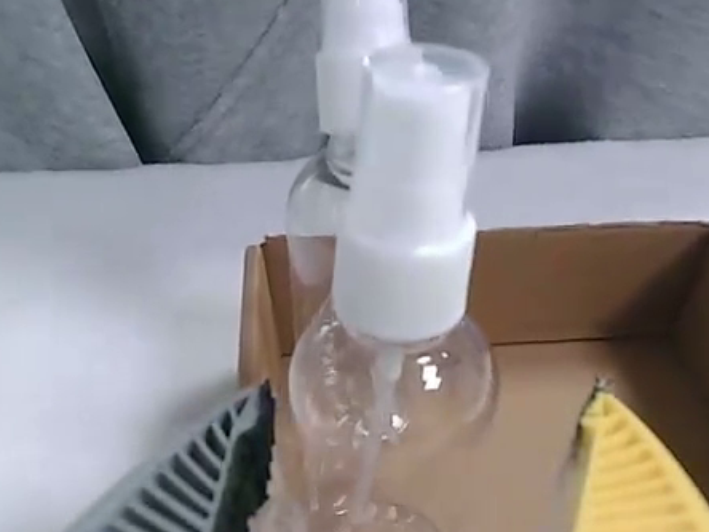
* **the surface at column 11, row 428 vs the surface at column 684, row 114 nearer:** The surface at column 11, row 428
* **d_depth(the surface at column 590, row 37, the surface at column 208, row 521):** 31.4 centimetres
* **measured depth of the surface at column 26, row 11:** 36.7 centimetres
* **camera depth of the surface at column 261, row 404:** 12.3 centimetres
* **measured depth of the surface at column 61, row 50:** 38.2 centimetres
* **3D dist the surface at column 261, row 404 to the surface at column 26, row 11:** 32.4 centimetres
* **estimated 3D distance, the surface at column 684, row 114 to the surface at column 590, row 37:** 7.9 centimetres
